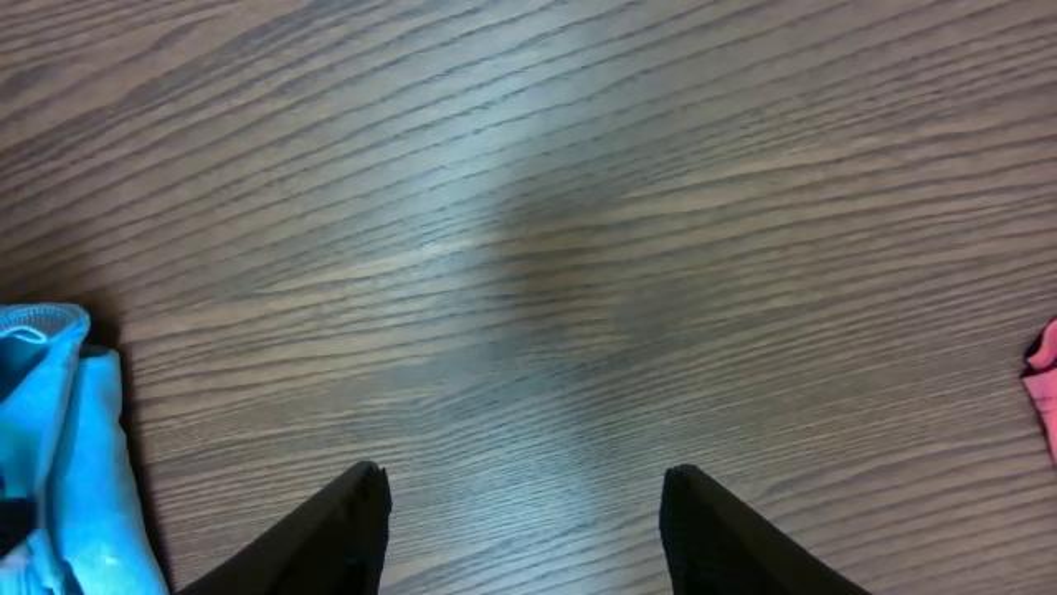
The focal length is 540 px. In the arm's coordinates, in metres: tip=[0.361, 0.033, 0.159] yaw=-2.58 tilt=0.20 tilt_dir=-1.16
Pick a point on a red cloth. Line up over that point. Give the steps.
Red cloth: pixel (1041, 377)
Spot straight below the gripper: (515, 288)
Error right in the picture ≈ 0.257 m
Error up in the picture ≈ -0.042 m
Picture right, in the arm's axes = (cos(yaw), sin(yaw)) = (cos(-2.58), sin(-2.58)) = (-0.846, -0.533)
Picture up, in the arm's axes = (-sin(yaw), cos(yaw)) = (0.533, -0.846)
Move = error right · picture right + error up · picture up = 0.257 · (-0.846, -0.533) + (-0.042) · (0.533, -0.846) = (-0.240, -0.101) m
Goal = tip + move = (0.361, 0.033) + (-0.240, -0.101) = (0.121, -0.068) m
Distance to move = √((-0.240)² + (-0.101)²) = 0.260 m
Lined up before moving (within 0.02 m)? 0.260 ≥ 0.02, so no
